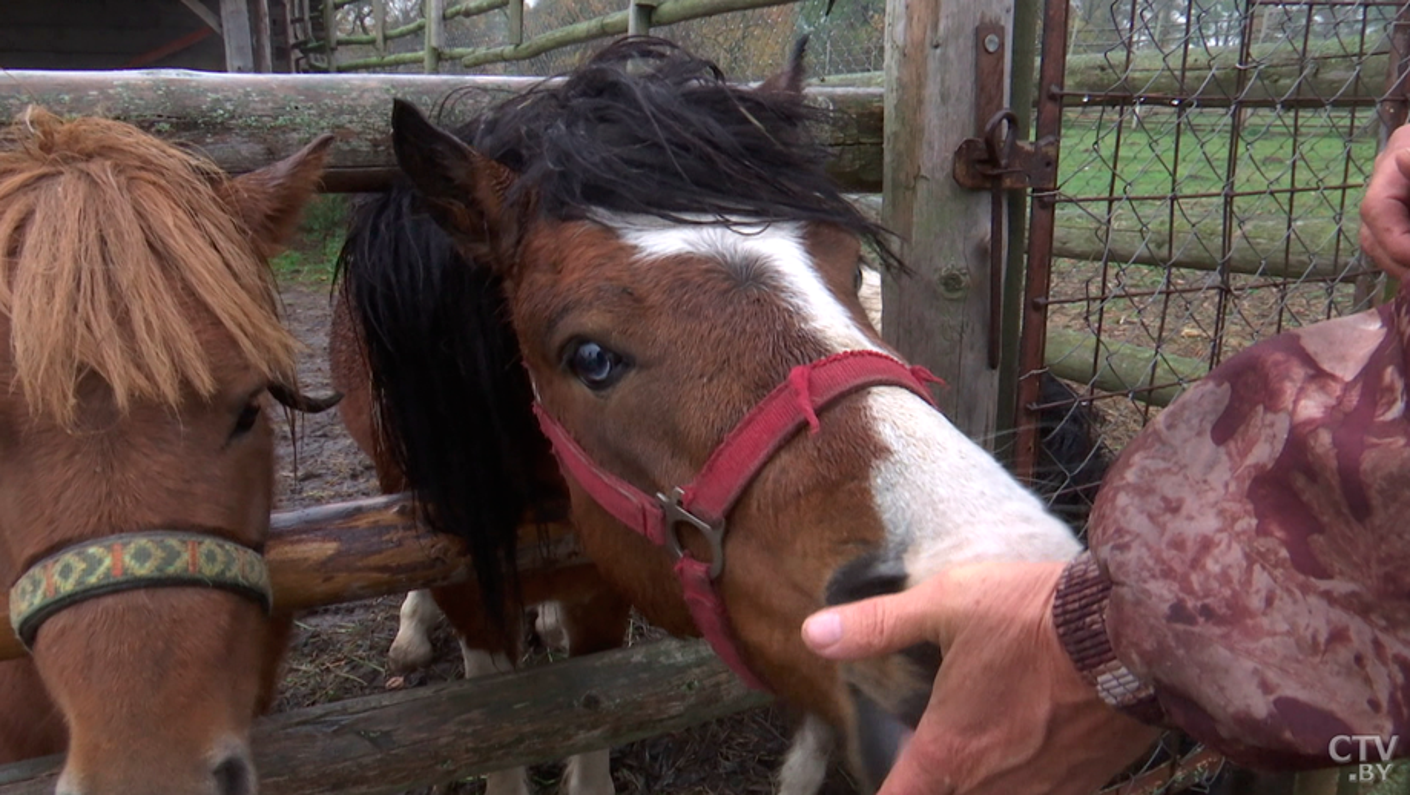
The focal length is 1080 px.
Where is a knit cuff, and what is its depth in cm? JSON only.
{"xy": [1096, 640], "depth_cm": 46.2}
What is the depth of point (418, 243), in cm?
92.7
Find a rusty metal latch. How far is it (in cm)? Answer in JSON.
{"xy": [998, 158], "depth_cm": 96.2}
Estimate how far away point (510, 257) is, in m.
0.833
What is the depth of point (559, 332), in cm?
76.6
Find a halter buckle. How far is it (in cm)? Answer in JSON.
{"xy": [686, 517], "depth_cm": 71.3}
